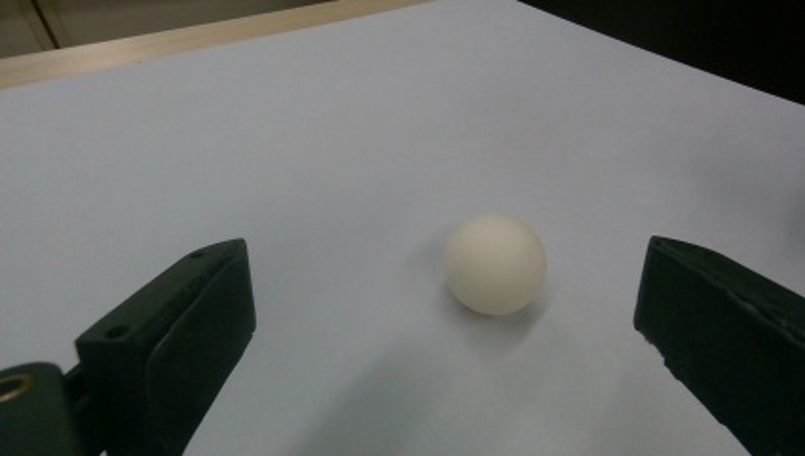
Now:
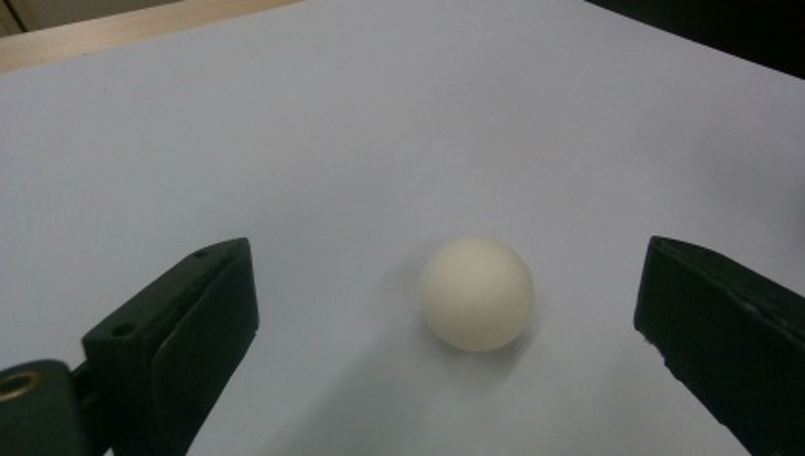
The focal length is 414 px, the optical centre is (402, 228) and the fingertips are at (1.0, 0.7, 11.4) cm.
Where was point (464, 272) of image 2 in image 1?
[485, 245]
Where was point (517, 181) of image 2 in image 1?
[528, 181]
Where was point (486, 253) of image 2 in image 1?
[506, 228]
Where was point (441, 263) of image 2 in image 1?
[464, 236]
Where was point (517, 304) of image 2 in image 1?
[532, 272]
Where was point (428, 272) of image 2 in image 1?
[452, 244]
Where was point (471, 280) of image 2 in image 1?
[492, 249]
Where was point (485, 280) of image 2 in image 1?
[503, 249]
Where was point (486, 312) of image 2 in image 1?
[505, 277]
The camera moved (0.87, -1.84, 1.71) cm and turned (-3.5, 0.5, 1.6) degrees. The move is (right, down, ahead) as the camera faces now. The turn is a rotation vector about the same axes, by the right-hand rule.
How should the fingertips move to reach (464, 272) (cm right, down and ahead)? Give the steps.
In image 1: (485, 245)
Lens distortion: small
Without the rotation = (485, 245) rotated by (3.5, -0.5, -1.6) degrees = (481, 217)
Parallax in y = 217 - 272 = -55 px
Pixels from centre = 217 - 228 = -11 px
Depth = (focal length · move down - pixels from centre · move ahead) / parallax = (414 · (-1.84) - (-11) · 1.71) / (-55) = (-761.76 - (-18.81)) / (-55) = -742.95 / (-55) = 13.5 cm
Right of the camera = (x - centre x) · depth / focal length = (464 - 402) · 13.5 / 414 = 2.0 cm
Down from the camera = (y - centre y) · depth / focal length = (272 - 228) · 13.5 / 414 = 1.4 cm
Offset = (right, down, depth) - fingertips = (2.0, 1.4, 13.5) - (1.0, 0.7, 11.4) = (1.0, 0.7, 2.1) cm
Between the fingers? no
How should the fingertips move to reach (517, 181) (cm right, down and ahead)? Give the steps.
In image 1: (528, 181)
Lens distortion: small
Without the rotation = (528, 181) rotated by (3.5, -0.5, -1.6) degrees = (523, 152)
Parallax in y = 152 - 181 = -29 px
Pixels from centre = 152 - 228 = -76 px
Depth = (focal length · move down - pixels from centre · move ahead) / parallax = (414 · (-1.84) - (-76) · 1.71) / (-29) = (-761.76 - (-129.96)) / (-29) = -631.8 / (-29) = 21.8 cm
Right of the camera = (x - centre x) · depth / focal length = (517 - 402) · 21.8 / 414 = 6.1 cm
Down from the camera = (y - centre y) · depth / focal length = (181 - 228) · 21.8 / 414 = -2.5 cm
Offset = (right, down, depth) - fingertips = (6.1, -2.5, 21.8) - (1.0, 0.7, 11.4) = (5.1, -3.2, 10.4) cm
Between the fingers? no
